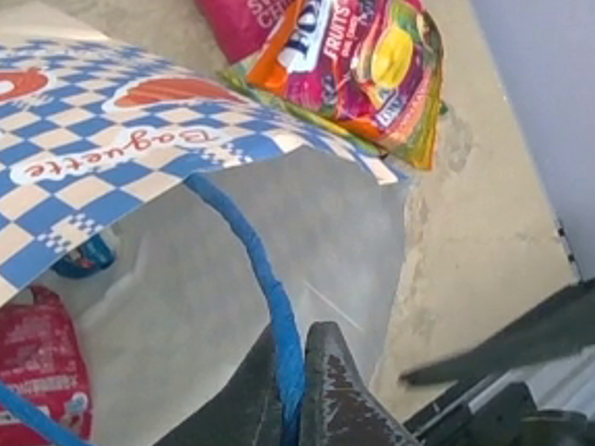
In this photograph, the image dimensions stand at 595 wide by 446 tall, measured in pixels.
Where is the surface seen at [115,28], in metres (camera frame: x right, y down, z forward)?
(-0.126, -0.136, 0.566)

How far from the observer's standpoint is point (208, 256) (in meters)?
0.48

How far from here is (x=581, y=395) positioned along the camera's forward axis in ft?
2.55

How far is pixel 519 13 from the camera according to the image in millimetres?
821

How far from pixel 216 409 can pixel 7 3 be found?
48.9 cm

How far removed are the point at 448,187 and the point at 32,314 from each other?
41.2 cm

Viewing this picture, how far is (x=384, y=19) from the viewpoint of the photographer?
1.972 feet

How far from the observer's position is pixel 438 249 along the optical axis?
70.9cm

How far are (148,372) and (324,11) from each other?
0.29 m

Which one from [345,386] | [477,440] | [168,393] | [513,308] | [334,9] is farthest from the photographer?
[513,308]

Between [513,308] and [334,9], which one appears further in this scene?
[513,308]

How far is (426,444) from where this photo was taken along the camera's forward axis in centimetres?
65.0

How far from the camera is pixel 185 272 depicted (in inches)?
19.01

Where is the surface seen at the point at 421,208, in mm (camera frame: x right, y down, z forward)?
(110, -13, 709)

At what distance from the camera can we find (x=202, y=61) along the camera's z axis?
23.74 inches

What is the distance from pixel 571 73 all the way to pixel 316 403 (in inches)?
30.40

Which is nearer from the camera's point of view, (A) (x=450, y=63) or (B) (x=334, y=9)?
(B) (x=334, y=9)
